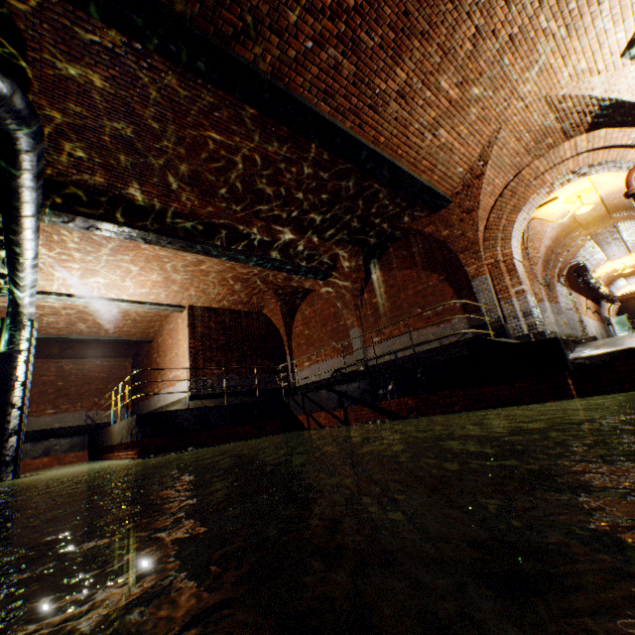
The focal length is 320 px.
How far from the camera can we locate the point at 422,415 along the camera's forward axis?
7855 mm

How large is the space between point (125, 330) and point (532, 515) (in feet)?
55.5

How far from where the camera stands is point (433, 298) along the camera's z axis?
10344 mm

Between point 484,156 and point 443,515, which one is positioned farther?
point 484,156

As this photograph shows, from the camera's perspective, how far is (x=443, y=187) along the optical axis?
27.8 ft

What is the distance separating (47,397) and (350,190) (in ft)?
63.7

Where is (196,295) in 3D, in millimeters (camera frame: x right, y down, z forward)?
(-4948, -916, 13031)

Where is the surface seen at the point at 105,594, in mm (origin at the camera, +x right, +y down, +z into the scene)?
(-5760, 7540, 8633)

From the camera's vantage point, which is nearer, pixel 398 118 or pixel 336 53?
pixel 336 53

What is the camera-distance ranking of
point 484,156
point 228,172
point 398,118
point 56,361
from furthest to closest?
1. point 56,361
2. point 484,156
3. point 228,172
4. point 398,118

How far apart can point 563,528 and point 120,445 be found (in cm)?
1196

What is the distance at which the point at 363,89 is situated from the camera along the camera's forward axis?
5684 mm

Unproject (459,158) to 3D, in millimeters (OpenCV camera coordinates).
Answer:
(3481, -3893, 7762)

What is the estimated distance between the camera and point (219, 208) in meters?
8.32

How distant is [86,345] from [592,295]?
29.8m

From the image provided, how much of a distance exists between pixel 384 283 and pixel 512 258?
14.0 ft

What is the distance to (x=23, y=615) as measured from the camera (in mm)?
9352

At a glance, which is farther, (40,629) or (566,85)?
(40,629)

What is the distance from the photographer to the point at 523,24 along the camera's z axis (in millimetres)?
5207

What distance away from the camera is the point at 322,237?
34.4 ft

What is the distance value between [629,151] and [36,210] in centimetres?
1294

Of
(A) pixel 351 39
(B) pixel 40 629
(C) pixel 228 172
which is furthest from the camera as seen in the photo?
(B) pixel 40 629

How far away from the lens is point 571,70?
6.09 metres
